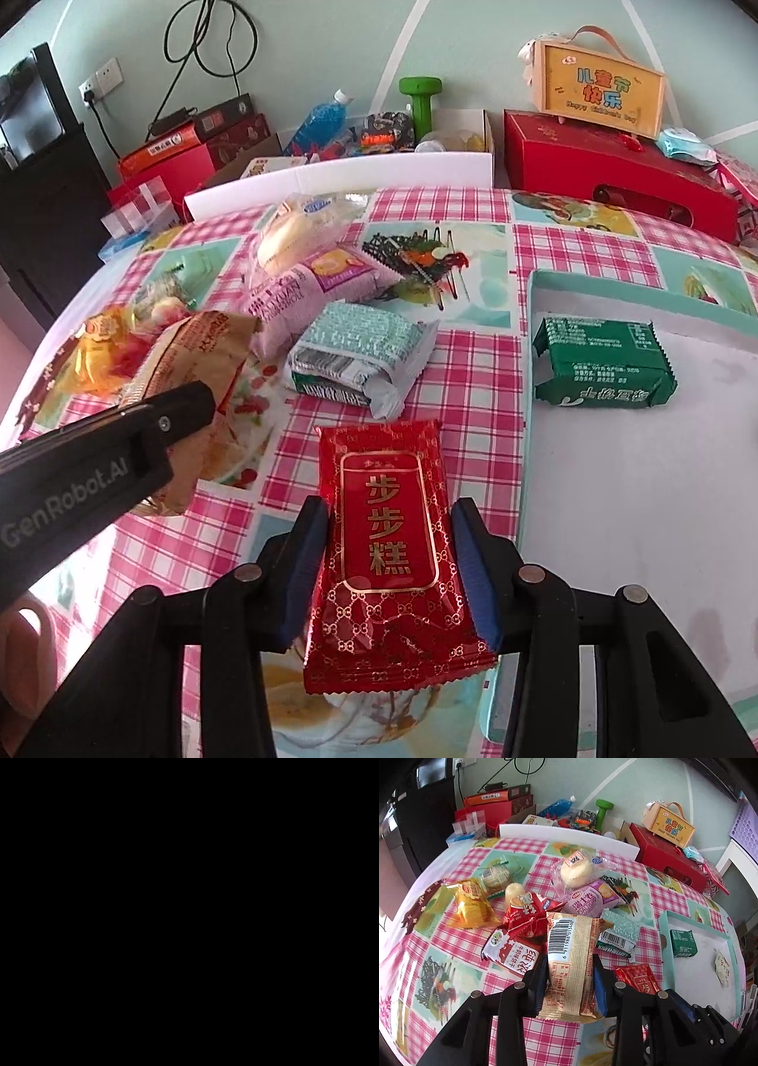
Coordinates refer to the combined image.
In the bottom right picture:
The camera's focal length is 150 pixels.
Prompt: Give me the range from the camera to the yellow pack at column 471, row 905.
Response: 0.156 m

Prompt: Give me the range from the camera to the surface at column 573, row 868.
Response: 0.217 m

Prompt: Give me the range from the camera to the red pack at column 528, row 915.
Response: 0.164 m

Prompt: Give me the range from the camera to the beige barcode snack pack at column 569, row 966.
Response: 0.102 m

